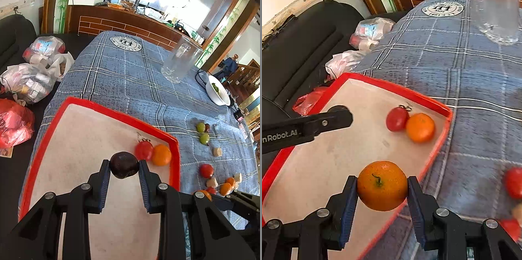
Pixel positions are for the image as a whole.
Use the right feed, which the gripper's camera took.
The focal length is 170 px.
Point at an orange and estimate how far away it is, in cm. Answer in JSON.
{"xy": [382, 185], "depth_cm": 10.2}
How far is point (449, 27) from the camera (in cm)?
31.3
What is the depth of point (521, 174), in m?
0.126
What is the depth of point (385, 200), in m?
0.102
